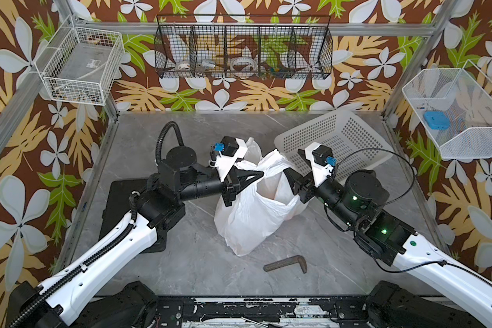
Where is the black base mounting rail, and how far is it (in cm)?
(354, 308), 76.9 cm
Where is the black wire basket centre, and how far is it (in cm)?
(206, 45), 100.8 cm
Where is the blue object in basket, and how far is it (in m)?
(436, 120), 0.841 m
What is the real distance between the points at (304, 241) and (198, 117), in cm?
64.6
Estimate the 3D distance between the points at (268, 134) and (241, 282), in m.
0.56
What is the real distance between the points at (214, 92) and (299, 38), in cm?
40.7
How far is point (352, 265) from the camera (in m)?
0.84
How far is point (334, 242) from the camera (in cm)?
88.5
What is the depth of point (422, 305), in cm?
59.5
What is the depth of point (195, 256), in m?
0.86
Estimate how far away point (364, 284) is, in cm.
81.1
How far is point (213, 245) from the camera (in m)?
0.88
